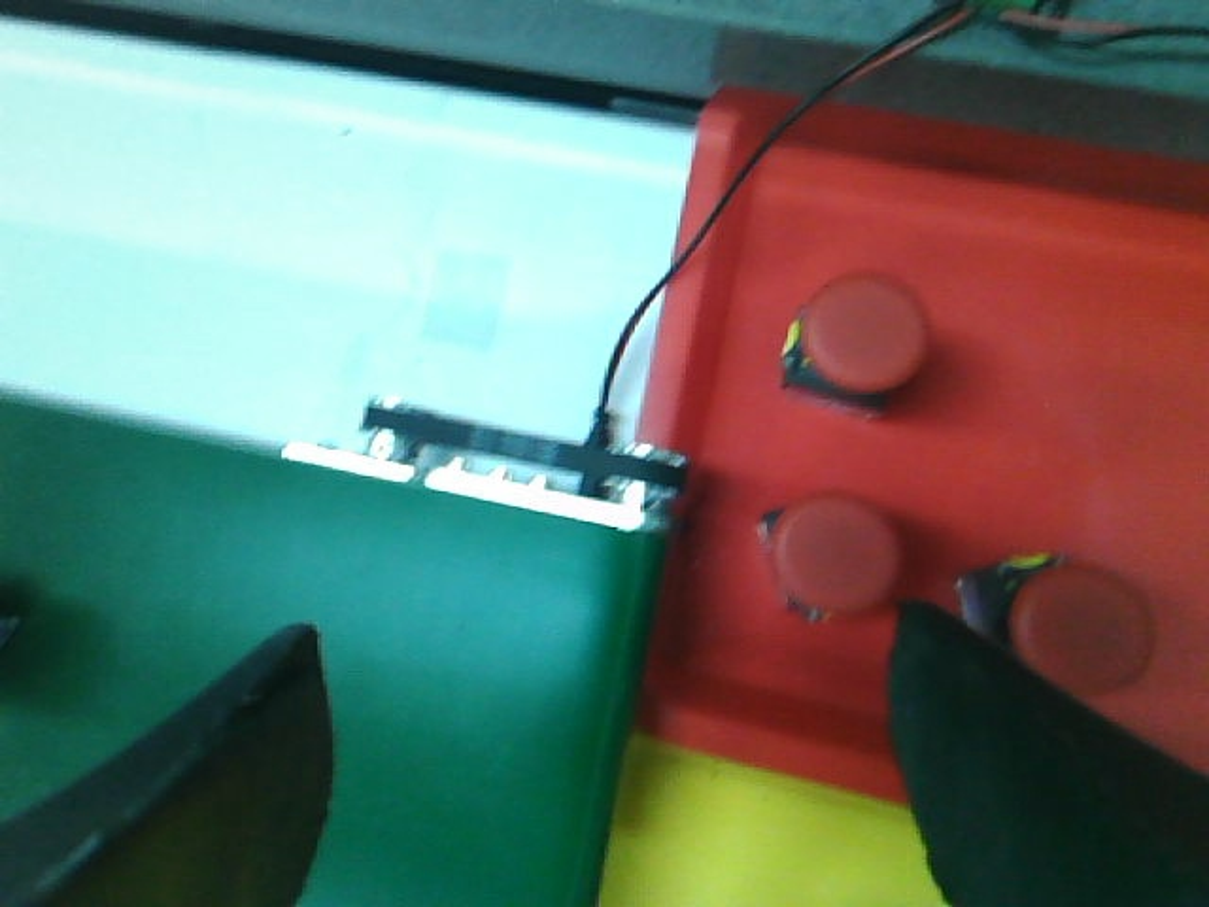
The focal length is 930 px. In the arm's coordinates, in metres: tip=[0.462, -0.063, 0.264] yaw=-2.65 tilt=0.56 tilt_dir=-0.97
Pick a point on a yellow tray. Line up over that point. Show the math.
Yellow tray: at (756, 839)
Going straight down, the gripper lands at: (664, 641)
Offset right in the image ≈ 0.031 m
Offset up in the image ≈ -0.070 m
Image right, in the arm's axes = (cos(yaw), sin(yaw)) = (cos(-2.65), sin(-2.65)) = (-0.882, -0.472)
Image up, in the arm's axes = (-sin(yaw), cos(yaw)) = (0.472, -0.882)
Move = offset right × image right + offset up × image up = 0.031 × (-0.882, -0.472) + (-0.070) × (0.472, -0.882) = (-0.060, 0.047) m
Goal = tip + move = (0.462, -0.063) + (-0.060, 0.047) = (0.402, -0.016) m
Length of the move = √((-0.060)² + 0.047²) = 0.076 m
Already lined up (within 0.02 m)? 0.076 ≥ 0.02, so no
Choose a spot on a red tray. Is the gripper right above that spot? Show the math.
Red tray: at (1058, 227)
Going straight down, the gripper lands at: (664, 641)
Offset right in the image ≈ 0.152 m
Offset up in the image ≈ 0.149 m
Image right, in the arm's axes = (cos(yaw), sin(yaw)) = (cos(-2.65), sin(-2.65)) = (-0.882, -0.472)
Image up, in the arm's axes = (-sin(yaw), cos(yaw)) = (0.472, -0.882)
Move = offset right × image right + offset up × image up = 0.152 × (-0.882, -0.472) + 0.149 × (0.472, -0.882) = (-0.064, -0.203) m
Goal = tip + move = (0.462, -0.063) + (-0.064, -0.203) = (0.398, -0.266) m
Length of the move = √((-0.064)² + (-0.203)²) = 0.213 m
Lined up (within 0.02 m)? 0.213 ≥ 0.02, so no
